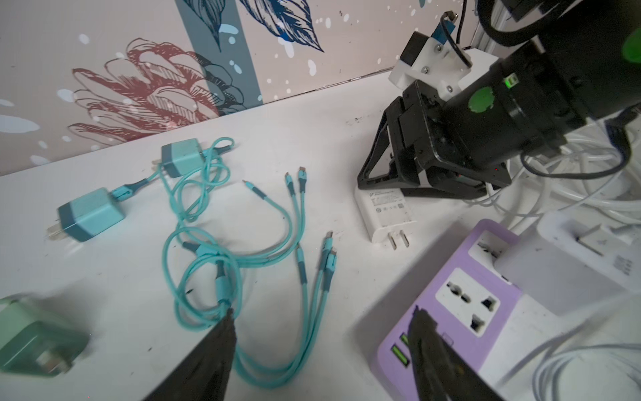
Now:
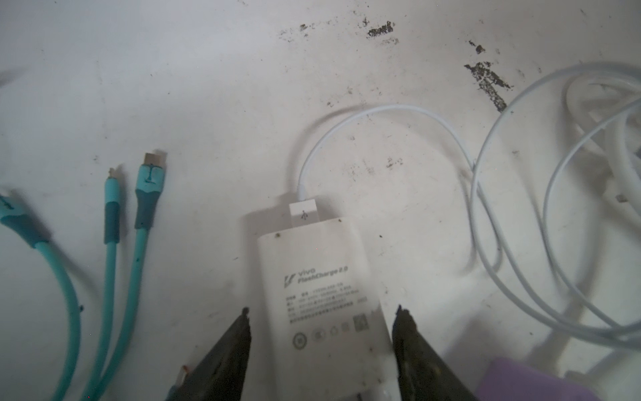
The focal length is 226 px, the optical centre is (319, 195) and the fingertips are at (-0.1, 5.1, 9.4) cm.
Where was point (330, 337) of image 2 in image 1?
[389, 209]
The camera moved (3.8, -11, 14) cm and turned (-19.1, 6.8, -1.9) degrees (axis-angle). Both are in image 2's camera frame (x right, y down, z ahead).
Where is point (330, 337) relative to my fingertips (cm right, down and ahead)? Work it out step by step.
Match in image 1: (389, 209)
Lens distortion: small
Corrected for the turn = (389, 209) rotated by (19.1, -6.8, 1.9) degrees = (363, 135)
Parallax in y = 135 - 337 = -202 px
Pixels from centre = 135 - 195 = -60 px
Depth = (focal length × move down - pixels from centre × move ahead) / parallax = (226 × (-11) - (-60) × 14) / (-202) = (-2486 - (-840)) / (-202) = -1646 / (-202) = 8.1 cm
Right of the camera ≈ 0.4 cm
Down from the camera ≈ 4.8 cm
From the fingertips = (right, down, depth) - fingertips = (0.4, 4.8, 8.1) - (-0.1, 5.1, 9.4) = (0.5, -0.3, -1.3) cm
Is that point where the fingertips would close? yes
